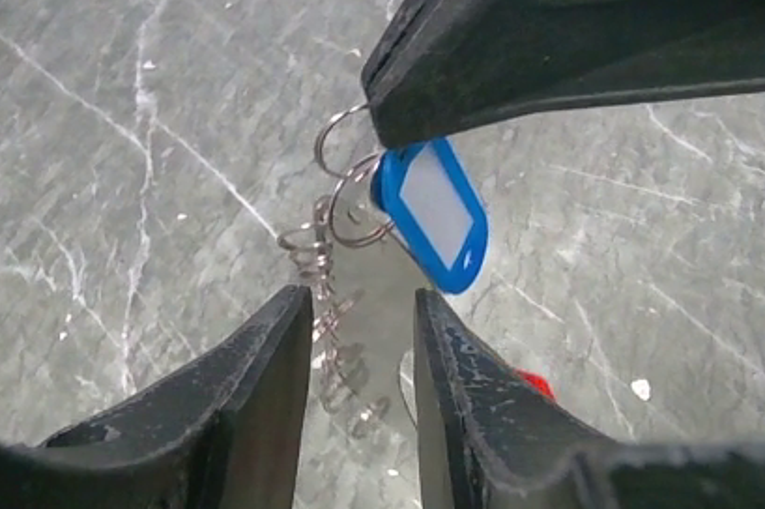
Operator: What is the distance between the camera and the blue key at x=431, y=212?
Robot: Roughly 153 millimetres
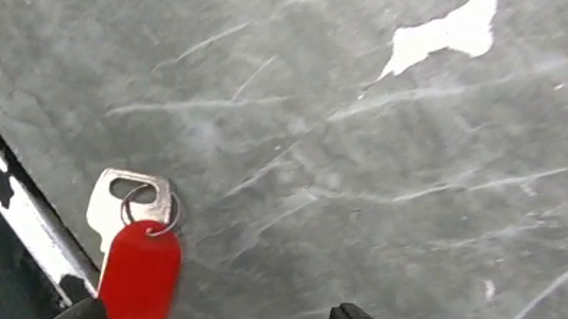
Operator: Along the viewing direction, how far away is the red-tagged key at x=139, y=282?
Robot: Roughly 162 millimetres
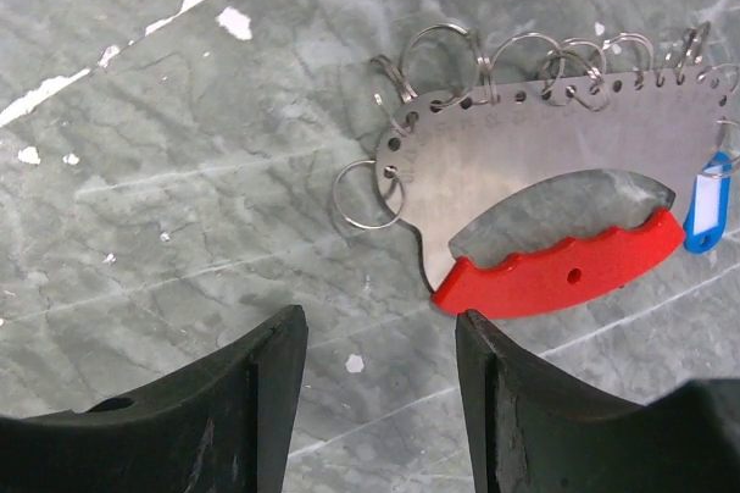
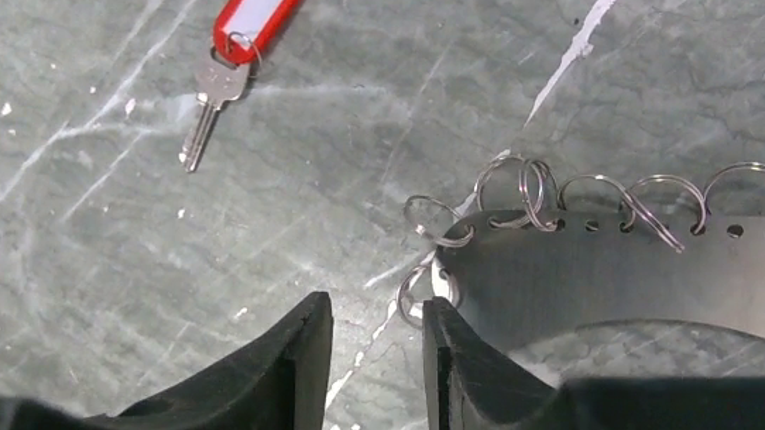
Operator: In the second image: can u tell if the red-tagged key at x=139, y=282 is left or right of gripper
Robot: Left
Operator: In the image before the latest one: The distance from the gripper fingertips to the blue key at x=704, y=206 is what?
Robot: Roughly 156 millimetres
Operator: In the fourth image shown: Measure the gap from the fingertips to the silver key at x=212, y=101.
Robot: Roughly 115 millimetres
